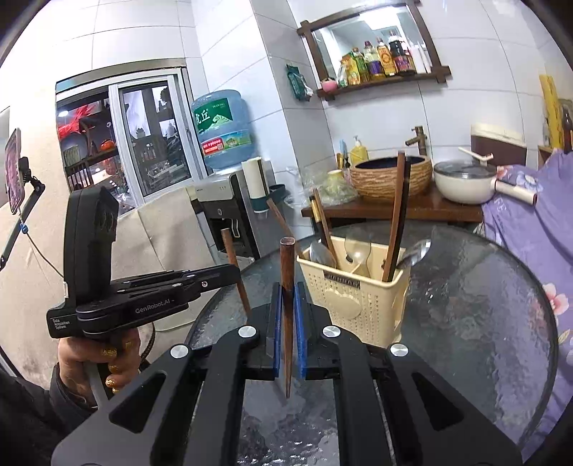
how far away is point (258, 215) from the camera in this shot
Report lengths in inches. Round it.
39 inches.
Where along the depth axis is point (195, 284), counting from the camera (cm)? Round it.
15 centimeters.
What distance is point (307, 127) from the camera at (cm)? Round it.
106 centimeters.
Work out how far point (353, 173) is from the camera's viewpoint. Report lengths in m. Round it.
0.89 meters.
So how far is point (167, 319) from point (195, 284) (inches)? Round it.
44 inches.
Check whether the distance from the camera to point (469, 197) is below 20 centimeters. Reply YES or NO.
NO.
